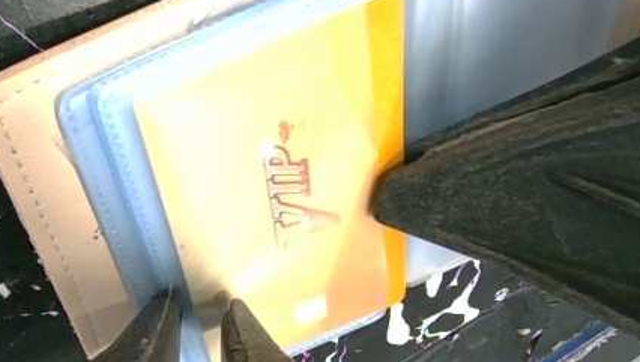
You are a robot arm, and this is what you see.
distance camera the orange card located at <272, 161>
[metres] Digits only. 0.131
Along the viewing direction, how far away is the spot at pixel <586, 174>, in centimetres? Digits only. 13.4
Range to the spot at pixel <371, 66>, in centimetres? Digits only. 13.3
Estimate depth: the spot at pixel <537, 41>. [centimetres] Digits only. 16.5
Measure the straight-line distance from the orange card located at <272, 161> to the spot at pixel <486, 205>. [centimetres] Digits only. 4.6
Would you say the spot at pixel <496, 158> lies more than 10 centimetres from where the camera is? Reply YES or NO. YES
